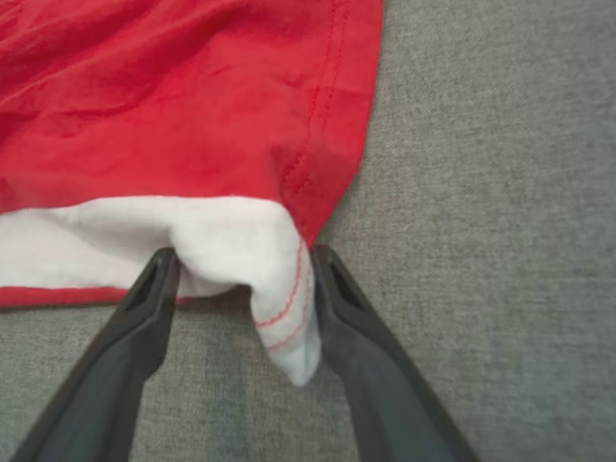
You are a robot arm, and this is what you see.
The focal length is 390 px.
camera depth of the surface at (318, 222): 11 centimeters
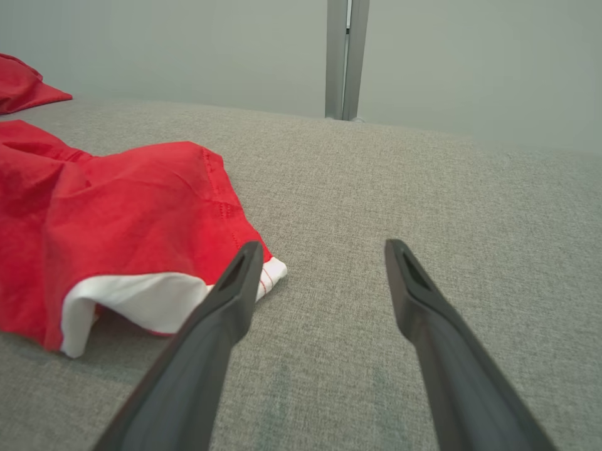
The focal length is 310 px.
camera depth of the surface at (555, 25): 44 centimeters
